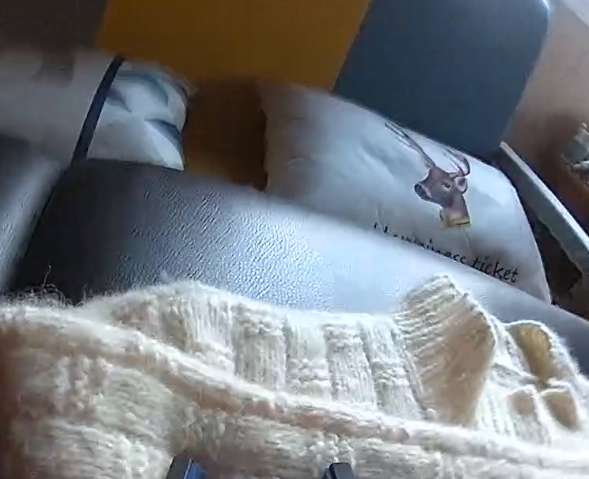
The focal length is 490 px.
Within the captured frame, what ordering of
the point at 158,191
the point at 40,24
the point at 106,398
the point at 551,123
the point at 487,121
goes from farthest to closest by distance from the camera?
the point at 551,123, the point at 487,121, the point at 40,24, the point at 158,191, the point at 106,398

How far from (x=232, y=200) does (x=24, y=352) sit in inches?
7.17

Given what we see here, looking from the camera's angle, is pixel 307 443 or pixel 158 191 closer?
pixel 307 443

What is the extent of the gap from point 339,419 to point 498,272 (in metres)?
0.66

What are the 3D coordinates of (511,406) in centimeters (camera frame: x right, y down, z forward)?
(10.9, 7.7, 21.3)

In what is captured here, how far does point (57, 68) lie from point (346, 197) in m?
0.40

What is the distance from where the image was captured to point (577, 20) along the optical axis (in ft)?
3.81

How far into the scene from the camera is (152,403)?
0.11 metres

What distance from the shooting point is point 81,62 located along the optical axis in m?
0.54

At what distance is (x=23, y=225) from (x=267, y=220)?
5.19 inches

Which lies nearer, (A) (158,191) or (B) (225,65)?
(A) (158,191)

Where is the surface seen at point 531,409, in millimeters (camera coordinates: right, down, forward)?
(123, 80, 215)

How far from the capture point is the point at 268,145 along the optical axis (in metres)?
0.69

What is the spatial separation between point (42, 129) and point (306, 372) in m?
0.43

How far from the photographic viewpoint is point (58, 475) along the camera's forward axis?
91 mm

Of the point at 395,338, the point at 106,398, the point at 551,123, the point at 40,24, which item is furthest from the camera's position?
the point at 551,123

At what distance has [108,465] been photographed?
97 mm

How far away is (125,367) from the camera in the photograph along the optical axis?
0.374 feet

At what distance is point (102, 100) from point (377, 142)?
396 millimetres

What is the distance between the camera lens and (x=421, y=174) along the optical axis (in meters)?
0.71

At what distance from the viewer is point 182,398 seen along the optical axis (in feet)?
0.39

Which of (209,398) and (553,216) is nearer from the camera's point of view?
(209,398)

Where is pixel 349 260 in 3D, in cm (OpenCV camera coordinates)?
(3.1, 1.2, 27.7)
